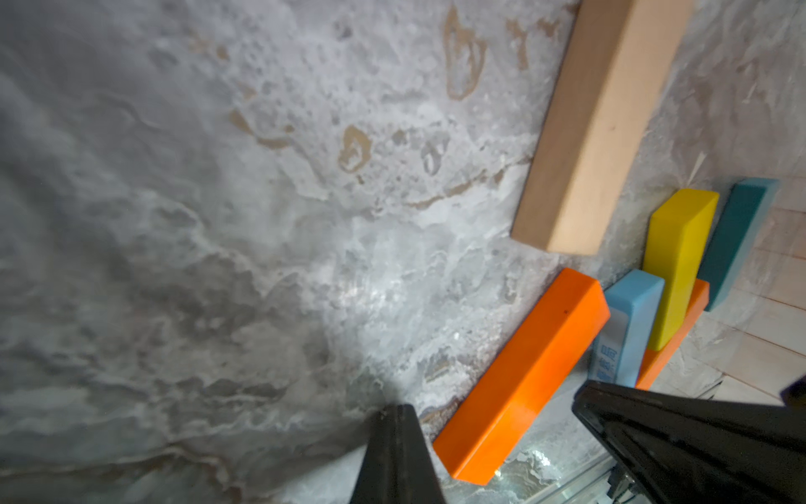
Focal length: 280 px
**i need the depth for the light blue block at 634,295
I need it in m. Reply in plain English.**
The depth of the light blue block at 634,295 is 0.14 metres.

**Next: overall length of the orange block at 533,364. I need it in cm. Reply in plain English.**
From one end to the other, the orange block at 533,364 is roughly 9 centimetres.

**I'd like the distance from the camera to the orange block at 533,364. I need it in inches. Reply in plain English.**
The range from the camera to the orange block at 533,364 is 4 inches.

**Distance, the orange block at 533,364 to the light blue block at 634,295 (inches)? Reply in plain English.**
distance from the orange block at 533,364 to the light blue block at 634,295 is roughly 3 inches

